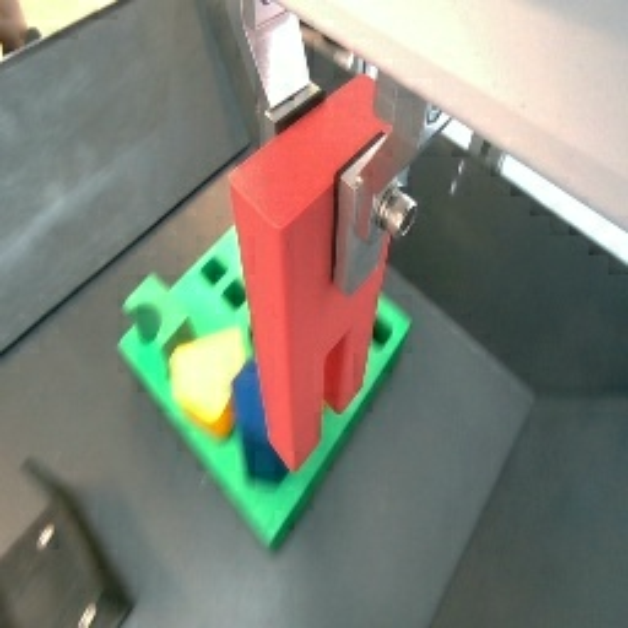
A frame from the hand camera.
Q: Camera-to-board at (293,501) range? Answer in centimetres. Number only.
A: 34.8
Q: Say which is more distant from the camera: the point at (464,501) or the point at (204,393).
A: point at (464,501)
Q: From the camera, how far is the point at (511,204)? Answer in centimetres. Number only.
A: 39.4
